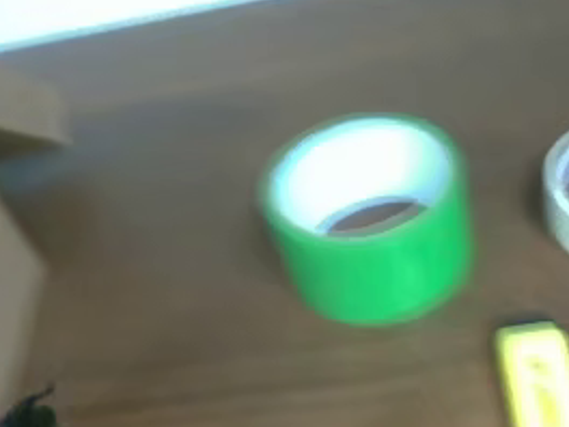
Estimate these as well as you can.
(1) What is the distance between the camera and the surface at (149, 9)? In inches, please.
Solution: The depth is 24.9 inches.
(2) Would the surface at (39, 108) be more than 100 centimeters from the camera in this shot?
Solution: No
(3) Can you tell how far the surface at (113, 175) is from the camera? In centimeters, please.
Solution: It's 45.3 centimeters away.
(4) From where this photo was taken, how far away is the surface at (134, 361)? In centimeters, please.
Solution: 33.5 centimeters.
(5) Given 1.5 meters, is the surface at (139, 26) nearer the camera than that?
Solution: Yes
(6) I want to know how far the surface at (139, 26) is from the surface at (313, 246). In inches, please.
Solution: 15.4 inches or so.
